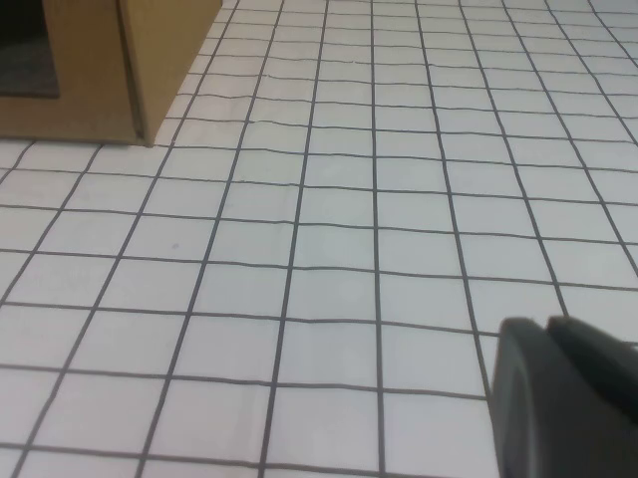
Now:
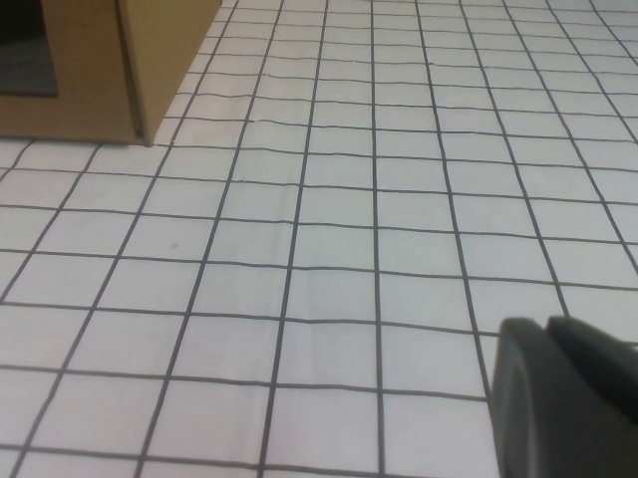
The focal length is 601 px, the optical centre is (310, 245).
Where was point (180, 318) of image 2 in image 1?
[181, 318]
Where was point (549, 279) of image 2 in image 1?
[549, 279]
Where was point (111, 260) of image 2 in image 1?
[112, 260]
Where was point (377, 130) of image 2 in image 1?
[377, 131]
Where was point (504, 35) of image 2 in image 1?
[504, 36]
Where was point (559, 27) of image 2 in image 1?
[558, 28]
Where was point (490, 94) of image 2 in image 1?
[490, 94]
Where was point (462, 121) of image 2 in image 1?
[461, 122]
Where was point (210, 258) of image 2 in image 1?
[211, 258]
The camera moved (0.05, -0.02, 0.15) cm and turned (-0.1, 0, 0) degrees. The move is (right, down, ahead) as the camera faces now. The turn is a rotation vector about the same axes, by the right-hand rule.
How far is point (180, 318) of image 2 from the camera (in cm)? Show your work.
Match in image 1: (181, 318)
Lens distortion: small
With the camera's turn undone = (181, 318) rotated by (0.1, 0, 0) degrees = (181, 317)
Parallax in x = 181 - 180 = 1 px, too small to triangulate
Estimated depth ≈ 31.6 cm
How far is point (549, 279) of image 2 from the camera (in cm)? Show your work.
Match in image 1: (549, 279)
Lens distortion: small
With the camera's turn undone = (549, 279) rotated by (0.1, 0, 0) degrees = (549, 278)
Parallax in y = 278 - 279 = -1 px, too small to triangulate
Estimated depth ≈ 34.1 cm
